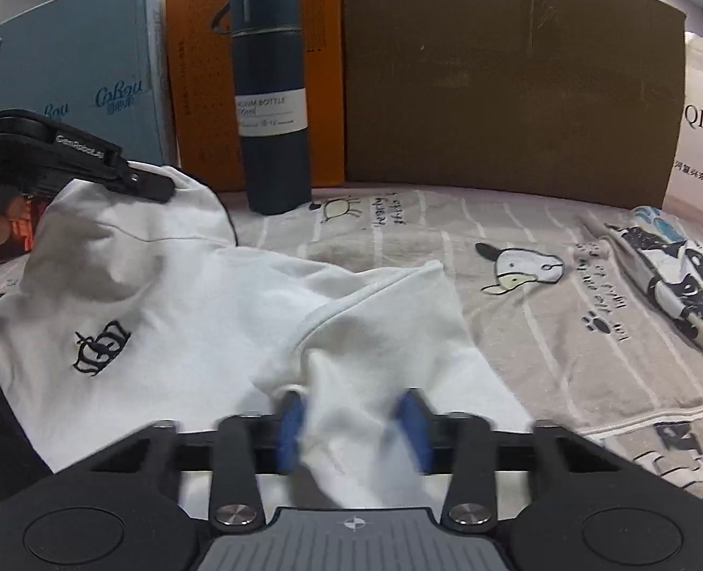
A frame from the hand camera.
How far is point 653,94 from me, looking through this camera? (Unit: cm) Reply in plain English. The camera is separated from point 653,94 by 32.1cm.
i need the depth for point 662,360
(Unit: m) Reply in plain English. The range from the camera to point 662,360 is 0.167m.
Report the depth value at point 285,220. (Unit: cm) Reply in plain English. Point 285,220 has a depth from the camera of 34.2cm.
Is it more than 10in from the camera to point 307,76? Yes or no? Yes.
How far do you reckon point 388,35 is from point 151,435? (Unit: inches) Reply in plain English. The 3D distance between point 388,35 and point 151,435 comes to 16.1in.
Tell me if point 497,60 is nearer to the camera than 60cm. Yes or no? Yes.
